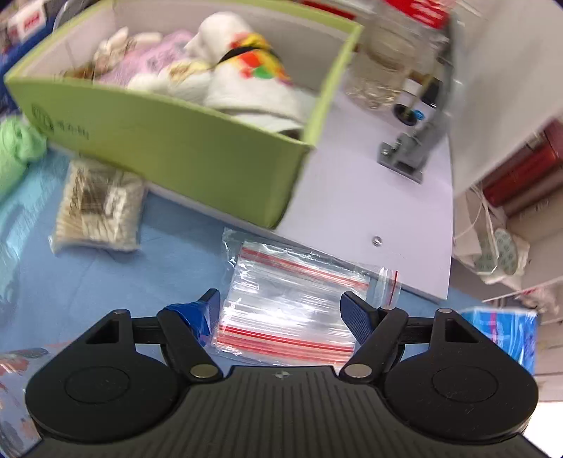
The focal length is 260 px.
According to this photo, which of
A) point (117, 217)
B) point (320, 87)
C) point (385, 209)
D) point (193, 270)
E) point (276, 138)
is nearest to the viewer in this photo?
point (276, 138)

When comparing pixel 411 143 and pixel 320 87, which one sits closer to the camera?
pixel 411 143

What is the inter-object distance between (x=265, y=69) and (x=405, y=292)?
0.606ft

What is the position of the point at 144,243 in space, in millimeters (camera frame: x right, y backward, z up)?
(-100, -171, -9)

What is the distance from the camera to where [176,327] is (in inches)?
2.97

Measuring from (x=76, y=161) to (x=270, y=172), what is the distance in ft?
0.53

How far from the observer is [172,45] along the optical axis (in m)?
0.17

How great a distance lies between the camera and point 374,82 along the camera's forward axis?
217 millimetres

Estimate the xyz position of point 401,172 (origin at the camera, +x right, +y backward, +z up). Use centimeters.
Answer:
(10.5, -21.2, 5.2)

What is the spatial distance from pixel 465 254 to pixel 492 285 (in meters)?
0.10

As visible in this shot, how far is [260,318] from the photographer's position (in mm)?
163

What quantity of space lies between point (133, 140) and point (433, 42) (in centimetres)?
23.8

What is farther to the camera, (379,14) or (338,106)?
(338,106)

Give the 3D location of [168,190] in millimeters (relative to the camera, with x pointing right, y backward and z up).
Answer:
(-81, -173, 28)

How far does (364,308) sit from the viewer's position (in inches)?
3.87

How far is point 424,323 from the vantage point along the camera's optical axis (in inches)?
3.07

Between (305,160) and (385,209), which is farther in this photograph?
(385,209)

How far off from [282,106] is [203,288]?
12.2 centimetres

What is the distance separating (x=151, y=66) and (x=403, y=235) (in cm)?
24.7

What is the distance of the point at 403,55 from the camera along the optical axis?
176 mm

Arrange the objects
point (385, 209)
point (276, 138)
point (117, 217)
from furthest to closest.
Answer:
1. point (385, 209)
2. point (117, 217)
3. point (276, 138)

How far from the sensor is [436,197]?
8.43 inches

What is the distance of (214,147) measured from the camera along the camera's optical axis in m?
0.11
